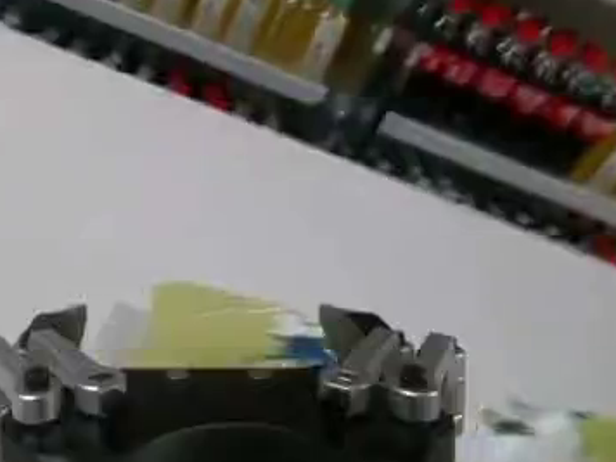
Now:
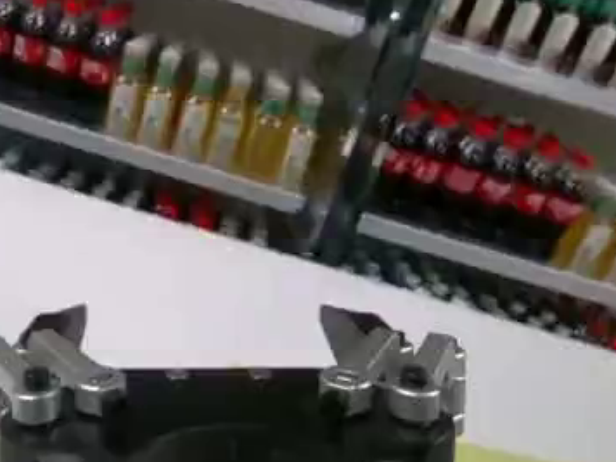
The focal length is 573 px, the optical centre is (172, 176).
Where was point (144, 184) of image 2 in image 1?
[156, 60]
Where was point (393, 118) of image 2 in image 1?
[434, 10]
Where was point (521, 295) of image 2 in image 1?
[530, 207]
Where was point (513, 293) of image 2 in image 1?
[522, 204]
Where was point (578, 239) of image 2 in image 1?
[603, 157]
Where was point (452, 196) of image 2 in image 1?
[482, 102]
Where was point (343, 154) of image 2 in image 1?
[375, 47]
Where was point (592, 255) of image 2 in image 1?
[613, 173]
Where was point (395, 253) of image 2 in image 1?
[411, 155]
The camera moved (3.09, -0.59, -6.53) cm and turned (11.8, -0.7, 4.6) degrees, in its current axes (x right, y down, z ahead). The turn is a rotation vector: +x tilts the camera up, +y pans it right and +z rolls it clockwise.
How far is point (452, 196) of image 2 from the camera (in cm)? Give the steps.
Match in image 1: (482, 102)
Lens distortion: small
Corrected for the turn = (482, 102) rotated by (-11.8, 0.7, -4.6) degrees = (486, 195)
Parallax in x = 486 - 452 = 34 px
Pixels from centre = 486 - 172 = 314 px
Depth = (focal length × move right - pixels from centre × move ahead) / parallax = (573 × 3.09 - 314 × (-6.53)) / 34 = (1770.57 - (-2050.42)) / 34 = 3820.99 / 34 = 112.4 cm
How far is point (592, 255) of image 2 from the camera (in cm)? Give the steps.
Match in image 1: (613, 173)
Lens distortion: small
Corrected for the turn = (613, 173) rotated by (-11.8, 0.7, -4.6) degrees = (634, 256)
Parallax in x = 634 - 592 = 42 px
Pixels from centre = 634 - 172 = 462 px
Depth = (focal length × move right - pixels from centre × move ahead) / parallax = (573 × 3.09 - 462 × (-6.53)) / 42 = (1770.57 - (-3016.86)) / 42 = 4787.43 / 42 = 114.0 cm
